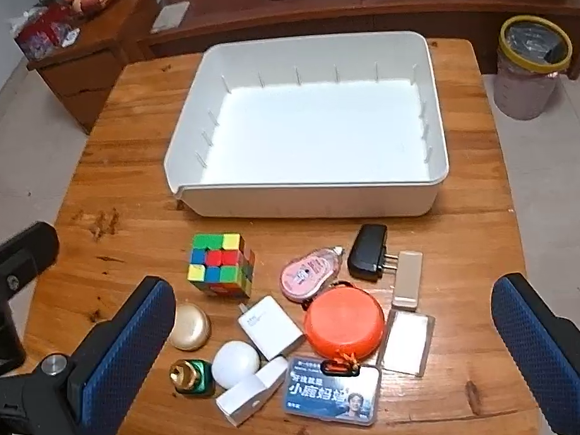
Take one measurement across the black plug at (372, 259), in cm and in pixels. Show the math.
Actual span ≈ 6.1 cm
Opposite edges: (372, 224), (372, 281)
Span in the image = 281 - 224 = 57 px
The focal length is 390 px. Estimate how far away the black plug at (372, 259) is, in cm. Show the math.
Distance from the camera = focal length × actual span / span in the image = 390 × 6.1 / 57 = 41.7 cm
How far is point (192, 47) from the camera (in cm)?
131.6
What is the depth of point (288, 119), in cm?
54.2
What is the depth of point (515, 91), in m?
1.201
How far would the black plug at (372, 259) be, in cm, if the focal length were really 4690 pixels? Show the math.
Distance from the camera = focal length × actual span / span in the image = 4690 × 6.1 / 57 = 501.9 cm
